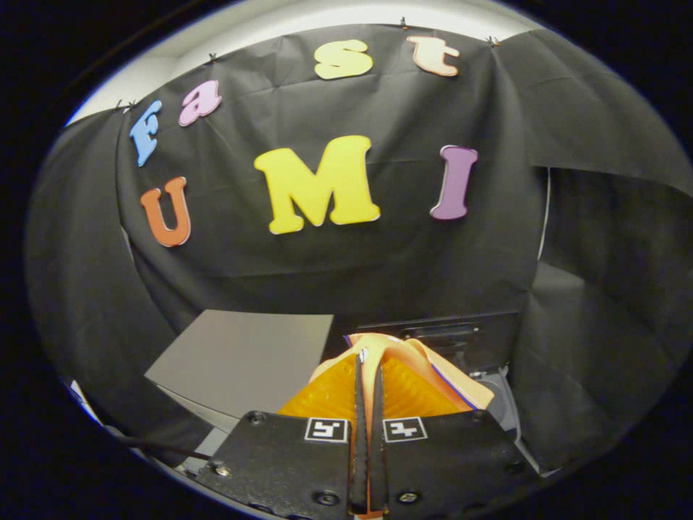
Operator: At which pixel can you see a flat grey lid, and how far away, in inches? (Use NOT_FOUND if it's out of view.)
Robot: (242, 357), 15.2 inches
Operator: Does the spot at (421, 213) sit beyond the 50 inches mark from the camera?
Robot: nope
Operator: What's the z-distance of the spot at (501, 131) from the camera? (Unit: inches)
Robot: 20.3
